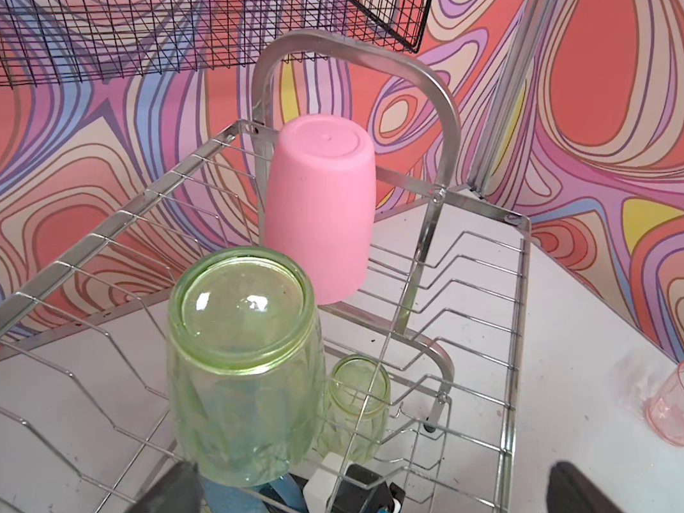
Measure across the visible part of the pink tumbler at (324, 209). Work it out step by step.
Actual size ≈ 6.9 cm
Edges: (266, 201), (374, 216)
Size in pixels = √((374 − 266)² + (216 − 201)²) = 109 px
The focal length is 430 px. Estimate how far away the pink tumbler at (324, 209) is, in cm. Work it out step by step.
Depth = focal length × actual size / size in pixels = 430 × 6.9 / 109 = 27.2 cm
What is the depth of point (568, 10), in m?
0.73
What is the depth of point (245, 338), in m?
0.18
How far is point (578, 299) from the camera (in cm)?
74.8
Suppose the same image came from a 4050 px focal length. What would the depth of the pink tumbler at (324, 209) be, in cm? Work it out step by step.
Depth = focal length × actual size / size in pixels = 4050 × 6.9 / 109 = 256.4 cm
